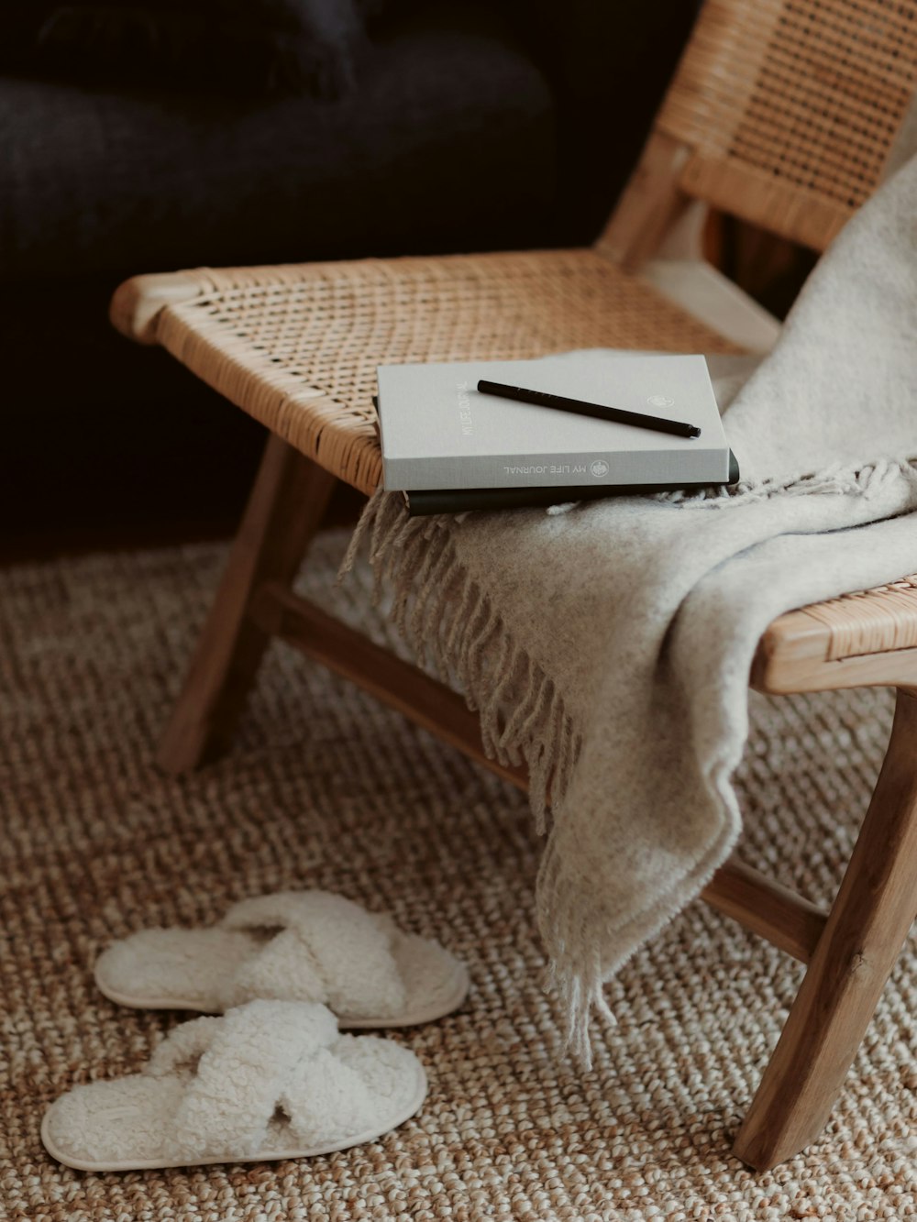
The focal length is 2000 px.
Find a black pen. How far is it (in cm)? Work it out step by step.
Position in the image: (589, 408)
Endpoints: (479, 384), (699, 433)
Apparent size = √((699 − 479)² + (433 − 384)²) = 225 px
Actual size ≈ 13.8 cm
Distance from the camera = focal length × actual size / apparent size = 2000 × 13.8 / 225 = 122.7 cm
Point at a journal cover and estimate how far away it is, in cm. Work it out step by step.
Position in the image: (549, 436)
Endpoints: (381, 426), (721, 422)
Apparent size = √((721 − 381)² + (426 − 422)²) = 340 px
Actual size ≈ 20.5 cm
Distance from the camera = focal length × actual size / apparent size = 2000 × 20.5 / 340 = 120.6 cm
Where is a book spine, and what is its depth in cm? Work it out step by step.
Position in the image: (557, 469)
Endpoints: (384, 474), (724, 467)
Apparent size = √((724 − 384)² + (474 − 467)²) = 340 px
Actual size ≈ 20.3 cm
Distance from the camera = focal length × actual size / apparent size = 2000 × 20.3 / 340 = 119.4 cm
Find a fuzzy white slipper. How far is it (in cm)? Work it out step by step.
Position in the image: (240, 1096)
Endpoints: (42, 1129), (420, 1063)
Apparent size = √((420 − 42)² + (1129 − 1063)²) = 384 px
Actual size ≈ 24.7 cm
Distance from the camera = focal length × actual size / apparent size = 2000 × 24.7 / 384 = 128.6 cm
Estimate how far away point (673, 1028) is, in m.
1.387
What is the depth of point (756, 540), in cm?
116.8
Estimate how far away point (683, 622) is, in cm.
111.9
